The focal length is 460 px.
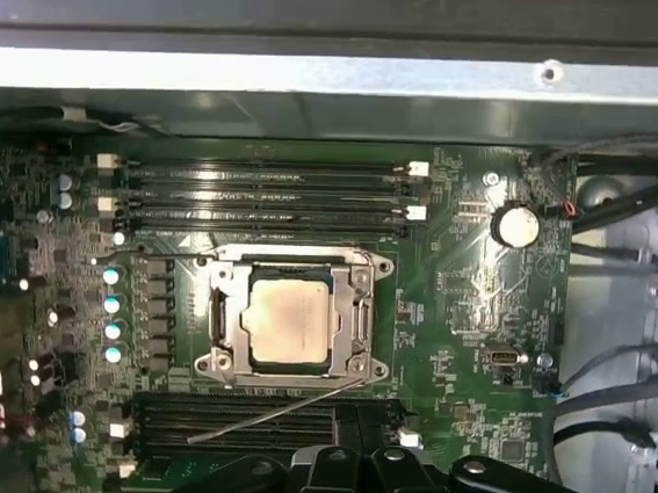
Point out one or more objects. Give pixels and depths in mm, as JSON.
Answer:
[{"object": "thin socket lever", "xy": [259, 420], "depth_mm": 249}, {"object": "motherboard socket", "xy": [289, 318], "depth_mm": 236}]

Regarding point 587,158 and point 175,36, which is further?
point 587,158

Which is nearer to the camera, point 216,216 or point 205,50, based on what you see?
point 205,50

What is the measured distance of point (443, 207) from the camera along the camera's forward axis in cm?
23.8

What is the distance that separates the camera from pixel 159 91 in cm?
8.7

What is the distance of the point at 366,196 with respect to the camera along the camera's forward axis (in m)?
0.235

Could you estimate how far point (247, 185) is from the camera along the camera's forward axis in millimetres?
235

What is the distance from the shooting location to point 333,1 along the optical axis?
0.082 metres

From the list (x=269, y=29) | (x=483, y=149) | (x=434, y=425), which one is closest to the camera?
(x=269, y=29)

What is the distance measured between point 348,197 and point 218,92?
152 millimetres

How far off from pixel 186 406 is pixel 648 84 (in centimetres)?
24.4

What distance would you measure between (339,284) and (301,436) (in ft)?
0.288

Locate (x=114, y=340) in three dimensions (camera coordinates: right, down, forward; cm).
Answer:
(-11.6, 5.1, 24.6)

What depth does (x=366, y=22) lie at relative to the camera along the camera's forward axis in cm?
8.2

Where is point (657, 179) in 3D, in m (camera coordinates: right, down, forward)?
(0.179, -0.037, 0.248)

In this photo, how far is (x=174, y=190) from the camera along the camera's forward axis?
236mm

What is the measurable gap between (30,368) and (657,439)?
345mm

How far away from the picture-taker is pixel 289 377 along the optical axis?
0.246 m
